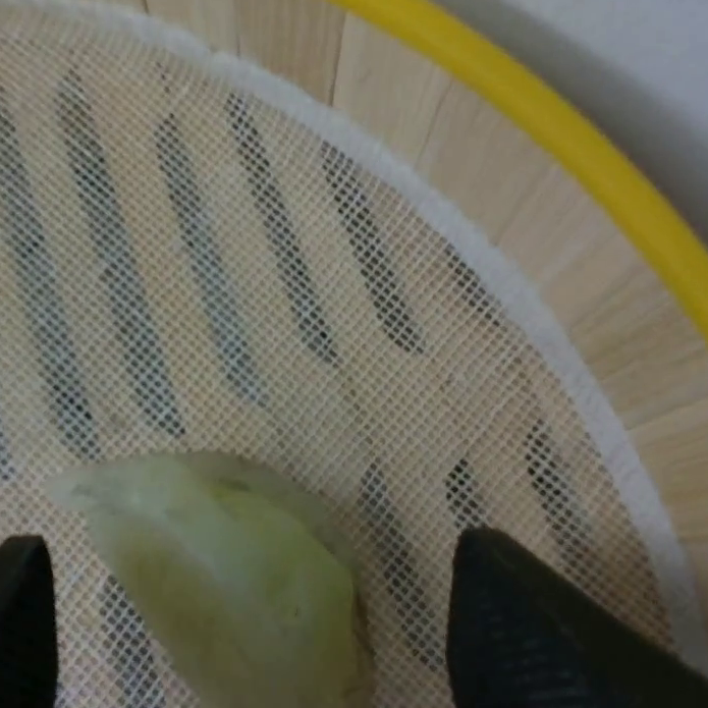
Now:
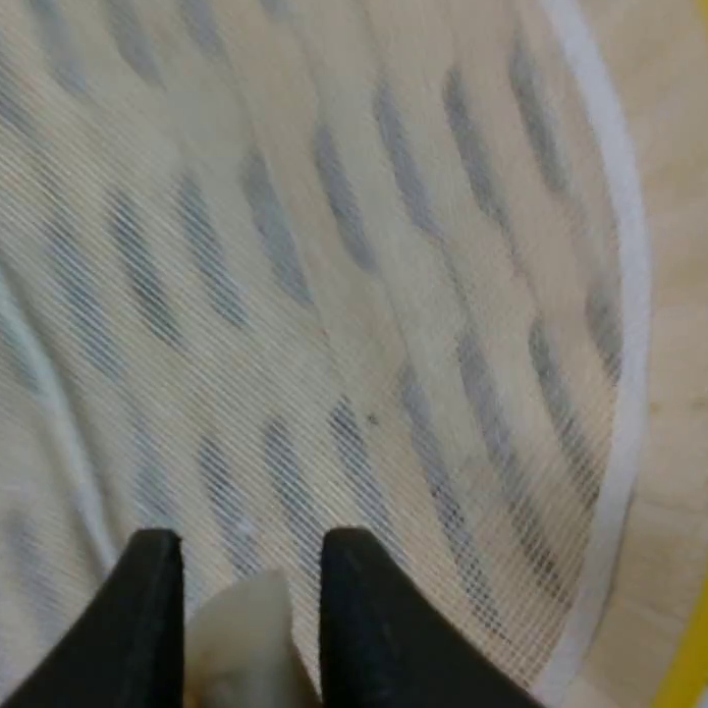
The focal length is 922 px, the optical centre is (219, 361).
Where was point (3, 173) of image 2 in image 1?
out of view
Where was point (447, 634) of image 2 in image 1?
on the gripper
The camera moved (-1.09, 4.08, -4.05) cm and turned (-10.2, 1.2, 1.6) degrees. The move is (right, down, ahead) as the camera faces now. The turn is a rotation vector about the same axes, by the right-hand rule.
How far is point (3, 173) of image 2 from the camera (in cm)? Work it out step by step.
Match in image 1: out of view, so can't triangulate
Depth: about 17.8 cm
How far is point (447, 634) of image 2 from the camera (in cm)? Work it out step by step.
Match in image 1: it moves with the camera, so can't triangulate
Depth: about 8.9 cm
